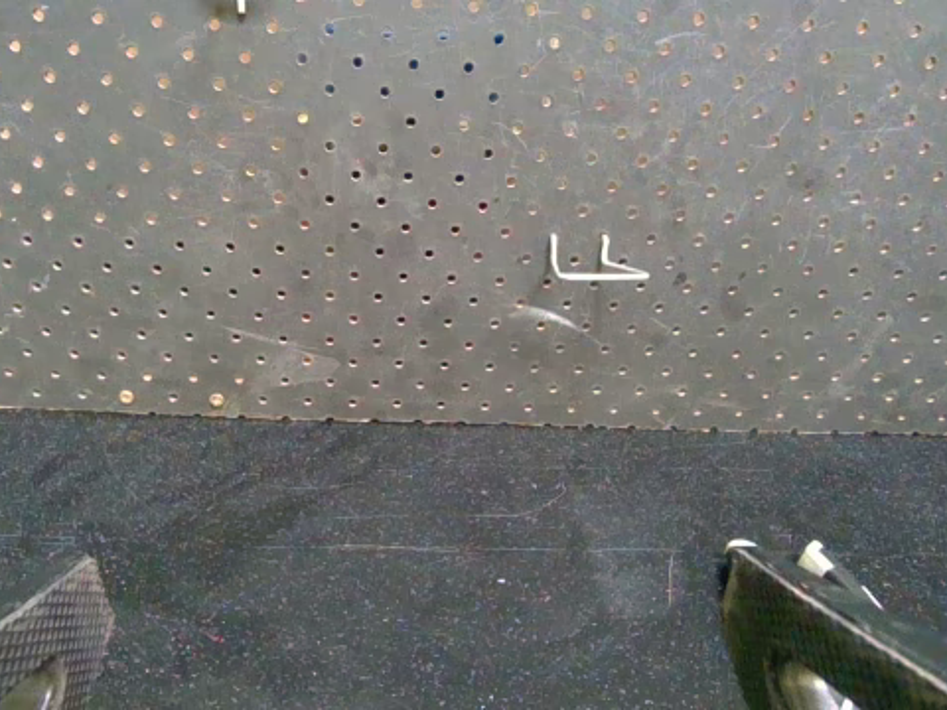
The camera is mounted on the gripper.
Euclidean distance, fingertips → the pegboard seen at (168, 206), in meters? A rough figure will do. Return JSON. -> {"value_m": 0.28}
